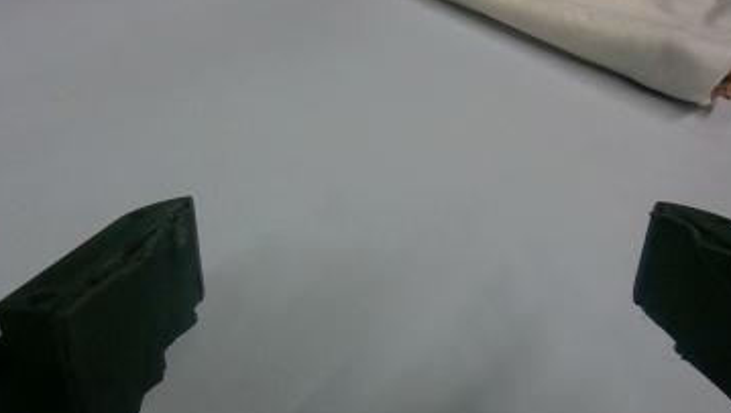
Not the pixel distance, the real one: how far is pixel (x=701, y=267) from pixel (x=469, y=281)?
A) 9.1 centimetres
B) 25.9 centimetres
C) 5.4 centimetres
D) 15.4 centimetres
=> A
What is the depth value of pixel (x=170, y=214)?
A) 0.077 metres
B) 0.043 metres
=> A
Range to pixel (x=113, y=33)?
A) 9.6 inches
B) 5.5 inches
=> A
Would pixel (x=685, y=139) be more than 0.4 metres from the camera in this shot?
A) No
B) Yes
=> A
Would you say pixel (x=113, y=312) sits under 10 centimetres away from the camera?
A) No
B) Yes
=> B
